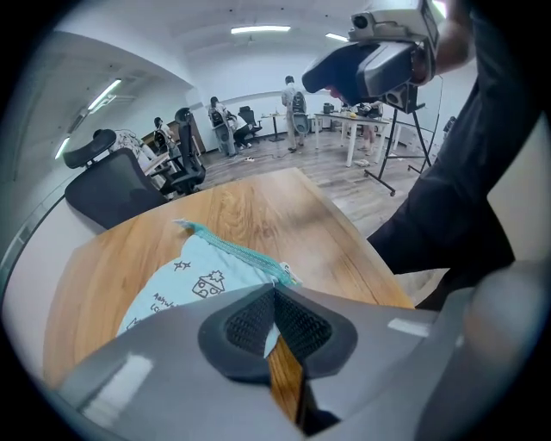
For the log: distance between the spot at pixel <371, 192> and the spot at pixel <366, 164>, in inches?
About 31.5 inches.
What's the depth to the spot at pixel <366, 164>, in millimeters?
About 1772 millimeters.
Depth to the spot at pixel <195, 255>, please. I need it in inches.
About 5.5 inches.
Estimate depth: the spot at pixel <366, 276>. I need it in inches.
About 4.3 inches.
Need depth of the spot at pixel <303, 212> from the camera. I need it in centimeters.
About 18.6 centimeters.
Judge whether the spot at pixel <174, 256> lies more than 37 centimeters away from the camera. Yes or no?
No.
